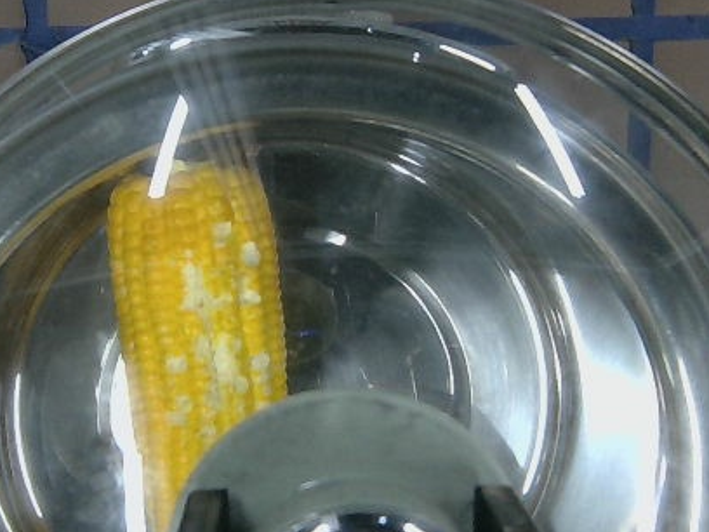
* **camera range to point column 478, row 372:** 29.6cm
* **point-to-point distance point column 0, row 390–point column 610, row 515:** 19.3cm
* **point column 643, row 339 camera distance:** 22.6cm
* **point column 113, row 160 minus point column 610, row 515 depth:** -5.7cm
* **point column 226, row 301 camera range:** 23.4cm
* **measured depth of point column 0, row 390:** 24.8cm
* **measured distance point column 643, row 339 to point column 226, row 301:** 11.6cm
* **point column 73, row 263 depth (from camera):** 24.6cm
